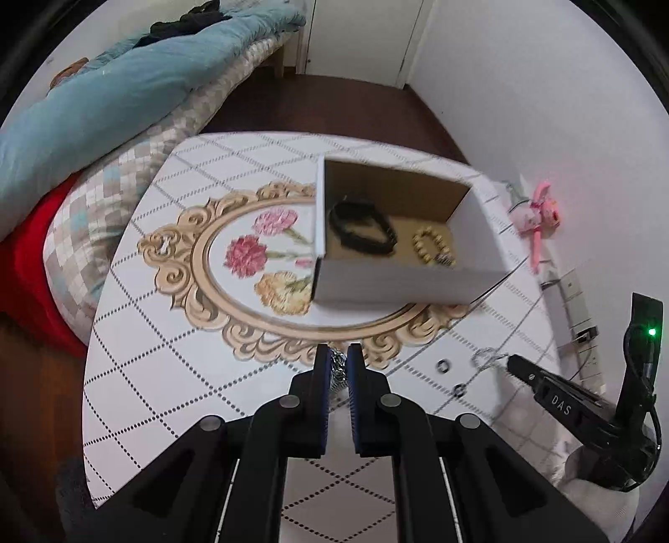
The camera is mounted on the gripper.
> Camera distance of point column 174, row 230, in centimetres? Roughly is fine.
Around 24 centimetres.
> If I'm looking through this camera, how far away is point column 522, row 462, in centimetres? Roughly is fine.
Around 4 centimetres.
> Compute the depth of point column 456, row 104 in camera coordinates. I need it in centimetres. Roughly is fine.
Around 110 centimetres.
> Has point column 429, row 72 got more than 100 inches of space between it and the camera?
No.
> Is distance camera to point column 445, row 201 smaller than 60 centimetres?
Yes.
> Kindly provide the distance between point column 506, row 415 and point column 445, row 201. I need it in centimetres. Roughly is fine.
Around 25 centimetres.
